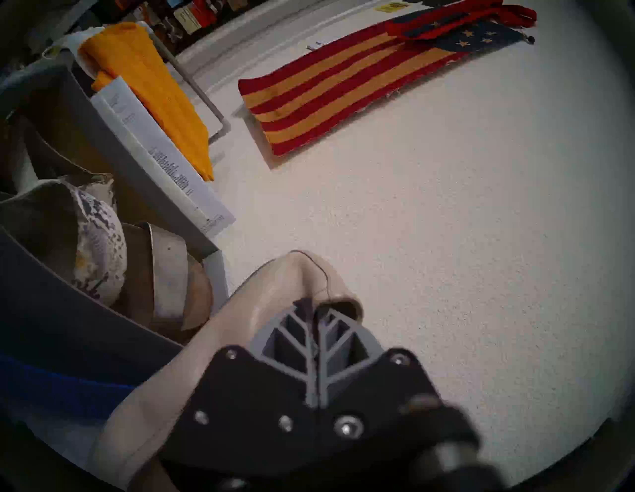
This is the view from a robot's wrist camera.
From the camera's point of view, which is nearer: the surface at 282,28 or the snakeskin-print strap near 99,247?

snakeskin-print strap near 99,247

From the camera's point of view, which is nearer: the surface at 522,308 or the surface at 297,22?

surface at 522,308

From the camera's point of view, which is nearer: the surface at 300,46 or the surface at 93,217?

surface at 93,217

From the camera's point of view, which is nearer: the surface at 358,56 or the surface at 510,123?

surface at 510,123

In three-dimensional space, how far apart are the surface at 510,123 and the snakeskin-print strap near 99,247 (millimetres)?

534

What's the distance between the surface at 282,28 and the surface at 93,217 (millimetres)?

1763

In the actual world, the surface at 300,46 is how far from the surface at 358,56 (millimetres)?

285

